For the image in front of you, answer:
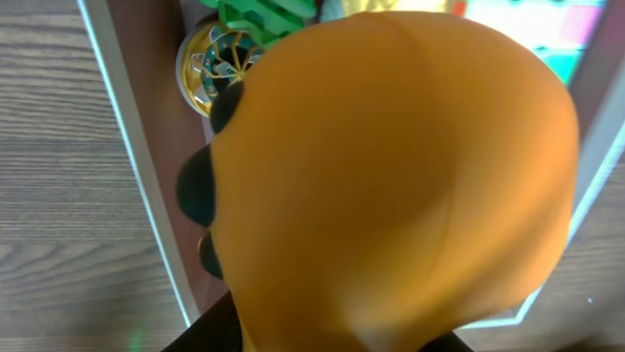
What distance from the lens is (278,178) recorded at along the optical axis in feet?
0.207

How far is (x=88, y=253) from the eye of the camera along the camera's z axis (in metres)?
0.275

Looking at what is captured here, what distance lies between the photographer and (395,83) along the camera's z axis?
2.44 inches

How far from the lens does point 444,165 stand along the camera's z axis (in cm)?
6.0

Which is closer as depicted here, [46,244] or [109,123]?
[109,123]

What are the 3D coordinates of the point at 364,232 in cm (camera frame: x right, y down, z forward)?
(0.9, 1.0, 6.0)

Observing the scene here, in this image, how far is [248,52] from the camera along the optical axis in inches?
6.18

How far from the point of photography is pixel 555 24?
137 millimetres

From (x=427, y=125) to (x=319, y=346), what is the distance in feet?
0.147

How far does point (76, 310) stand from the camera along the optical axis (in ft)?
1.028

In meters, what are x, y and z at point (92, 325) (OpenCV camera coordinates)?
(-0.209, 0.142, 0.328)

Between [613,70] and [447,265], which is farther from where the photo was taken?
[613,70]

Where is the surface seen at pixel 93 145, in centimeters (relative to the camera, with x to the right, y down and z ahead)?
(-14.1, -2.0, 22.3)

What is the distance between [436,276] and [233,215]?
3.9 cm

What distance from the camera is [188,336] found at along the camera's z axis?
64 millimetres

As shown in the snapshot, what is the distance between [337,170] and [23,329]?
0.408 metres

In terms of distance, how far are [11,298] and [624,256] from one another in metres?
0.556

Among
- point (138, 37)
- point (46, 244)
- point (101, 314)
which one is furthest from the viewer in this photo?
point (101, 314)

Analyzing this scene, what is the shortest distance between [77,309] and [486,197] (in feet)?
1.219

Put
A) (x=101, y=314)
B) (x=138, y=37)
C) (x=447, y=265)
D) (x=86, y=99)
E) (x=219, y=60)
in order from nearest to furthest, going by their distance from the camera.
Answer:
1. (x=447, y=265)
2. (x=138, y=37)
3. (x=219, y=60)
4. (x=86, y=99)
5. (x=101, y=314)

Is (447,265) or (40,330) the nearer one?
(447,265)

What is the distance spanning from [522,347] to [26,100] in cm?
52.1

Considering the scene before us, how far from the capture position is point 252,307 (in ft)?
0.216
